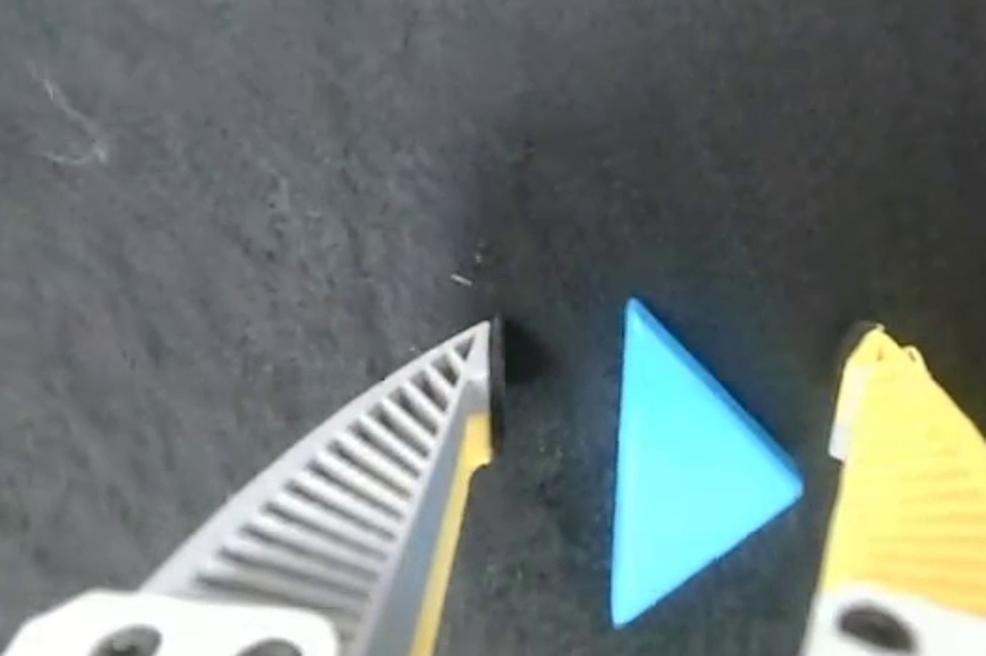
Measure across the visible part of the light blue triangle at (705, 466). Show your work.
Real size ≈ 2.3 cm
Endpoints: (617, 462), (798, 471)
Size in the image = √((798 - 617)² + (471 - 462)²) = 181 px
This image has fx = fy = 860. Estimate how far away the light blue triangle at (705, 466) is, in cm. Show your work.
Depth = focal length · real size / size in the image = 860 · 2.3 / 181 = 10.9 cm
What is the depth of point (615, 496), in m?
0.118
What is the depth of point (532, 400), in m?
0.114
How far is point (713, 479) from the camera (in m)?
0.111
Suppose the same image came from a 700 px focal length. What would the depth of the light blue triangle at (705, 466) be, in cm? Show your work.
Depth = focal length · real size / size in the image = 700 · 2.3 / 181 = 8.9 cm
